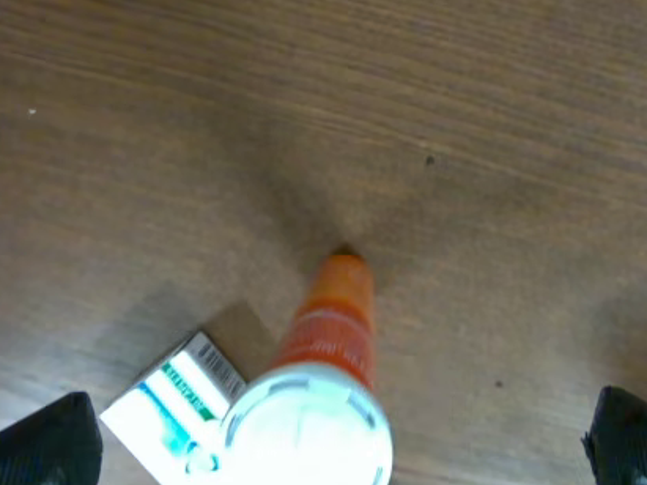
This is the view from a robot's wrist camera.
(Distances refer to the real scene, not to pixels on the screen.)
direct distance the spot at pixel x=419, y=98–the spot at pixel x=125, y=282 = 0.158 meters
camera proximity the spot at pixel x=419, y=98 vs the spot at pixel x=312, y=449 = the spot at pixel x=312, y=449
camera-to-spot at pixel x=565, y=240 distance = 0.219 meters
